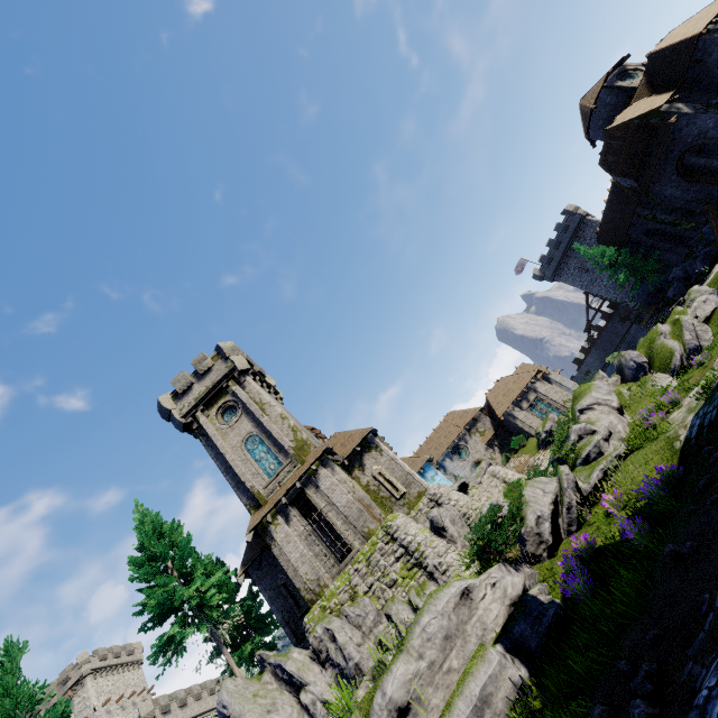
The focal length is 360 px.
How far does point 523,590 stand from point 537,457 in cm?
2461

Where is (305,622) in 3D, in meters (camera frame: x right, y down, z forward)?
(-2.68, 13.24, 18.06)

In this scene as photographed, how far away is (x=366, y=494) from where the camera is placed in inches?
912

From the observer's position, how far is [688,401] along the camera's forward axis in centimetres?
1254

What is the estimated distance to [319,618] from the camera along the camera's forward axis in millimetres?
17859

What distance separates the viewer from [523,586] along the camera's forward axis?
953 centimetres

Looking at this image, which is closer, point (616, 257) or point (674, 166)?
point (674, 166)

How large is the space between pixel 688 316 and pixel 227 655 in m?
31.9

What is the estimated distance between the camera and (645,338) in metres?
23.5

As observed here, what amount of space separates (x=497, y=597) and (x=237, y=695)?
1440 centimetres

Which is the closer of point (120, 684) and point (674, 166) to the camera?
point (674, 166)

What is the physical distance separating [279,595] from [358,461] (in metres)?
9.45

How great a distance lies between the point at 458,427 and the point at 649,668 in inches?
1541

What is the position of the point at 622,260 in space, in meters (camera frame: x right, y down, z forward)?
(26.52, -9.90, 36.19)

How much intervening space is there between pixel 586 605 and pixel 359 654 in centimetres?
1093

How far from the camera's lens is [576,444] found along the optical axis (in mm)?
13953

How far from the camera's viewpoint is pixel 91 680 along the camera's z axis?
171 feet

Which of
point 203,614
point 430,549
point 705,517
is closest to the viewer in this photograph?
point 705,517

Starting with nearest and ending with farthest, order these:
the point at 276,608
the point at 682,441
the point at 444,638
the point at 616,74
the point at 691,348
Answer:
the point at 444,638, the point at 682,441, the point at 691,348, the point at 276,608, the point at 616,74

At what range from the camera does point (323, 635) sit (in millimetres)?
16250

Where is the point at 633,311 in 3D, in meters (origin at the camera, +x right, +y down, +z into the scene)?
(40.81, -7.09, 53.41)

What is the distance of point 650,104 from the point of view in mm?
26328

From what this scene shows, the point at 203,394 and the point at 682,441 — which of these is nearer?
the point at 682,441
